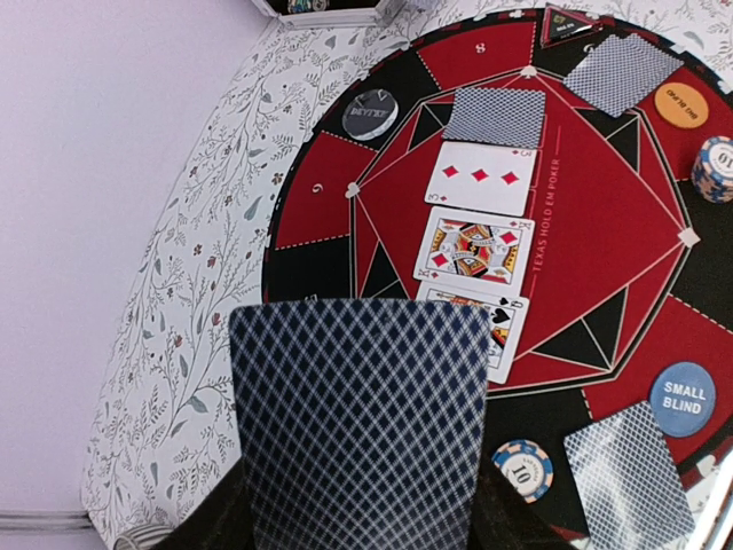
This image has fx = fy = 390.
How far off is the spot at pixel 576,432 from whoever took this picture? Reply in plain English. Looking through the camera, the spot at pixel 576,432 is about 20.6 centimeters away.
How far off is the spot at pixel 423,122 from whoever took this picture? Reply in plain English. Looking through the camera, the spot at pixel 423,122 is about 34.8 centimeters away.
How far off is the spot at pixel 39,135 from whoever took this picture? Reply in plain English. Looking through the camera, the spot at pixel 39,135 is about 36.1 centimeters away.
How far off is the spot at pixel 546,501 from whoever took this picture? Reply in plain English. Looking through the camera, the spot at pixel 546,501 is about 20.5 centimeters away.
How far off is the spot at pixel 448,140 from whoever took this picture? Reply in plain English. Looking through the camera, the spot at pixel 448,140 is about 32.9 centimeters away.
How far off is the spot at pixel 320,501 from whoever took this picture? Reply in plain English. Looking through the camera, the spot at pixel 320,501 is about 7.1 centimeters away.
